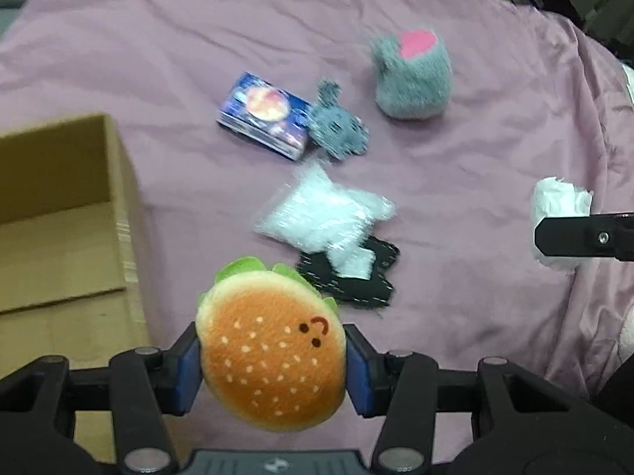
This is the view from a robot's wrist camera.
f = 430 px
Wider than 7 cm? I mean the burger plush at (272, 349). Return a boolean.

False

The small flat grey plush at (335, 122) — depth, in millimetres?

Approximately 339 mm

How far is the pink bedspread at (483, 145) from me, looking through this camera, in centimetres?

Approximately 37.2 cm

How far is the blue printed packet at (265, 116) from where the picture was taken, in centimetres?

Approximately 33.7 cm

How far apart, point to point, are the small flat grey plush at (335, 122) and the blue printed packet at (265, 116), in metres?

Approximately 0.056 m

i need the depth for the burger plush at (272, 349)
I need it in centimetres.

Approximately 11.9 cm

